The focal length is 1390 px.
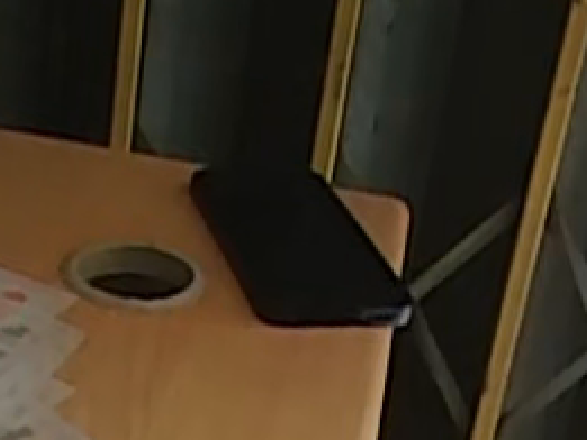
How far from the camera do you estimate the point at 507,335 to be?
1110 millimetres

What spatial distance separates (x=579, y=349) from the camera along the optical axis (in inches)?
43.36

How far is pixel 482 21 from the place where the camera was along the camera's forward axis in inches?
46.52

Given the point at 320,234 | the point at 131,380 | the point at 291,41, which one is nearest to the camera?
the point at 131,380

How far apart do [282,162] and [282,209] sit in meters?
0.38

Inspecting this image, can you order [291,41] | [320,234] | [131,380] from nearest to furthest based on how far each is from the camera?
[131,380] < [320,234] < [291,41]

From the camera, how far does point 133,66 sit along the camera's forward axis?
1028 mm

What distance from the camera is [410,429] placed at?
45.12 inches

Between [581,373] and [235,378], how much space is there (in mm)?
569

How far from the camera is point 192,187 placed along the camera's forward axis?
0.76 m

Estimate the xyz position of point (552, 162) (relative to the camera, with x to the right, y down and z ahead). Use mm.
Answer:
(191, -43, 1058)

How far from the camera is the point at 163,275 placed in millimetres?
683

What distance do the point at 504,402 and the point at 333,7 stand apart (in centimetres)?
34.5

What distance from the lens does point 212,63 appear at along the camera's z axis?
1052mm

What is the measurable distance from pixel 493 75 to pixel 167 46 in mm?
364

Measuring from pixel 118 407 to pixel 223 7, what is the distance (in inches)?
19.78

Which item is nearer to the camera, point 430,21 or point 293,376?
point 293,376

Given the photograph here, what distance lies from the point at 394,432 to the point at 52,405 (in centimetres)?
63.5

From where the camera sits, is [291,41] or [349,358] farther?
[291,41]

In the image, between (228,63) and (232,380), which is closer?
(232,380)

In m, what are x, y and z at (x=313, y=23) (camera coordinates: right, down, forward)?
(0.014, -0.143, 1.019)

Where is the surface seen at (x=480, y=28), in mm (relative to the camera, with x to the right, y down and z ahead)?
(156, -162, 1196)

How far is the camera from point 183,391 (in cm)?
58.2
